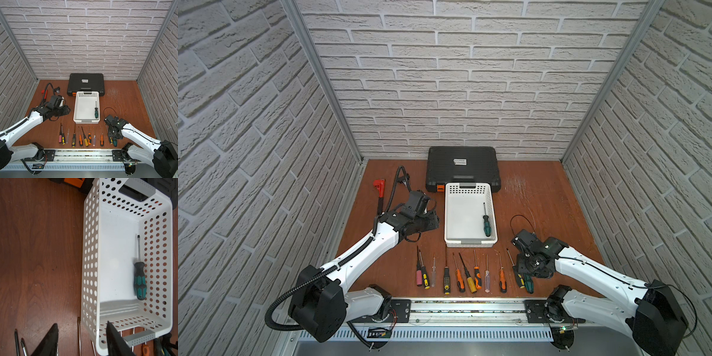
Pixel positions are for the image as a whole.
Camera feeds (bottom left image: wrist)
* **left-right and up-down from the gripper axis to the white perforated bin at (98, 270):** right 2.5 centimeters and up 1.7 centimeters
* **gripper lateral delta to the green-and-black screwdriver at (139, 281):** right 15.9 centimeters
* **end effector to the green-and-black screwdriver at (139, 281) axial:** 16.9 centimeters
* **depth at the white perforated bin at (98, 270):** 15.4 centimeters
